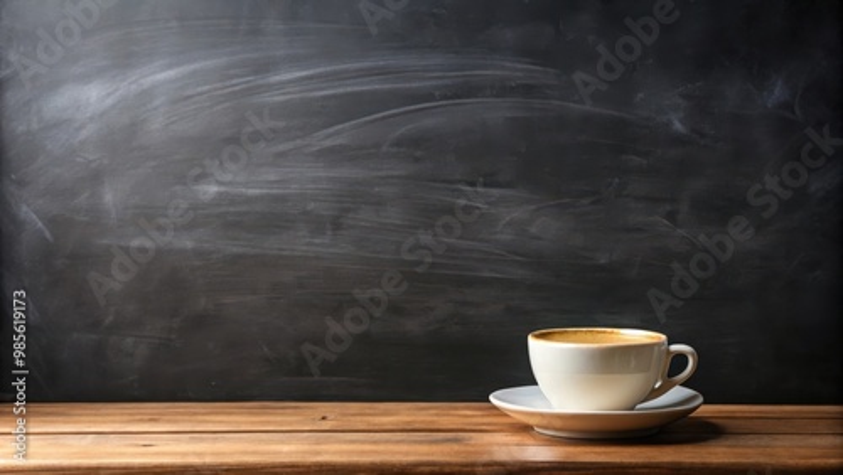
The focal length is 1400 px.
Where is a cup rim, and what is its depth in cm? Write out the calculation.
Location: (601, 330)
Edges: (528, 336), (666, 337)
Apparent span = sqrt((666 - 528)^2 + (337 - 336)^2) = 138 px
Real span: about 10.3 cm
Depth = focal length * real span / apparent span = 1400 * 10.3 / 138 = 104.5 cm
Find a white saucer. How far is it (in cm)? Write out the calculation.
Location: (596, 420)
Edges: (489, 400), (695, 410)
Apparent span = sqrt((695 - 489)^2 + (410 - 400)^2) = 206 px
Real span: about 14.6 cm
Depth = focal length * real span / apparent span = 1400 * 14.6 / 206 = 99.2 cm
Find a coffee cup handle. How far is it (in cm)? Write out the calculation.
Location: (676, 378)
Edges: (644, 401), (690, 347)
Apparent span = sqrt((690 - 644)^2 + (401 - 347)^2) = 71 px
Real span: about 5.2 cm
Depth = focal length * real span / apparent span = 1400 * 5.2 / 71 = 102.5 cm
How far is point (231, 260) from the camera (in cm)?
116.2
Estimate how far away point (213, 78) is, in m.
1.160
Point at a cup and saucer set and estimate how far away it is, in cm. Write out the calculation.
Location: (601, 384)
Edges: (489, 394), (690, 376)
Apparent span = sqrt((690 - 489)^2 + (394 - 376)^2) = 202 px
Real span: about 14.4 cm
Depth = focal length * real span / apparent span = 1400 * 14.4 / 202 = 99.8 cm
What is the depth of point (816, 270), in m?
1.168
